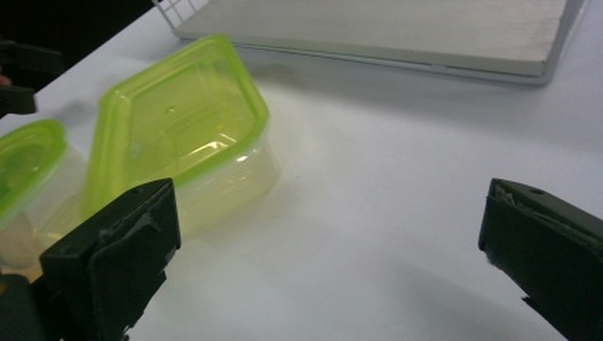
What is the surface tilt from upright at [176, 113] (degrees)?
28
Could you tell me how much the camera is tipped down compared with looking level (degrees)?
48
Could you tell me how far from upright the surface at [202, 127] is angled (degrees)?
81
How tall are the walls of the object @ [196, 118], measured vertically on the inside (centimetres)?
4.7
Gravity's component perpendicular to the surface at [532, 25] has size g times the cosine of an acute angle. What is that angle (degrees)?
1
